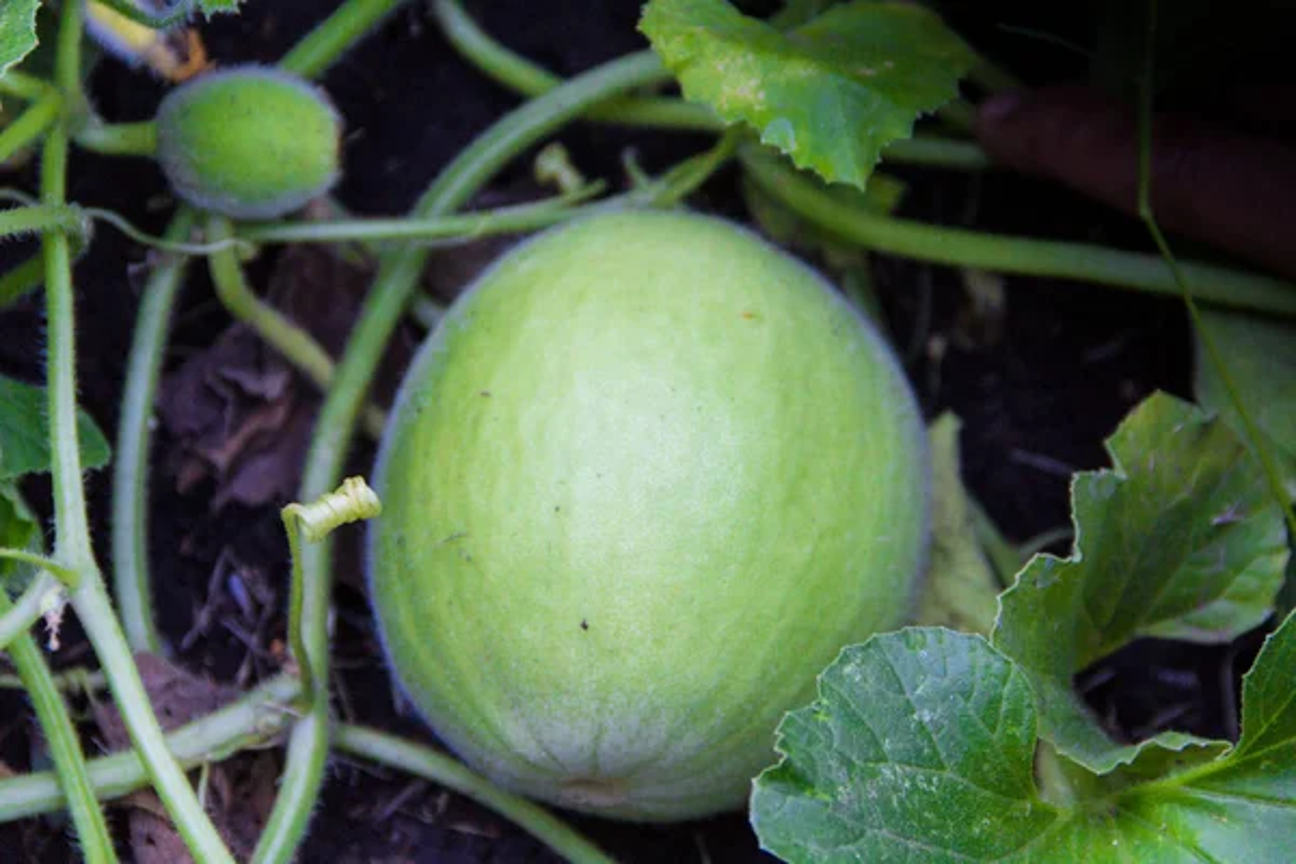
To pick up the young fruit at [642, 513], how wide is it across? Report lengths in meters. 0.129 m
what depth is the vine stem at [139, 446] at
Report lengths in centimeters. 61.8 cm
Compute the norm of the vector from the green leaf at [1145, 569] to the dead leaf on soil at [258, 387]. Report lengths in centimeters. 24.4 cm
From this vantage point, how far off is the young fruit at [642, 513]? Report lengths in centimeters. 54.9 cm
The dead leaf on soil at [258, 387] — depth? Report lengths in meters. 0.651 m
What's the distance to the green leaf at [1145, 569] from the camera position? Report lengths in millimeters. 583 mm
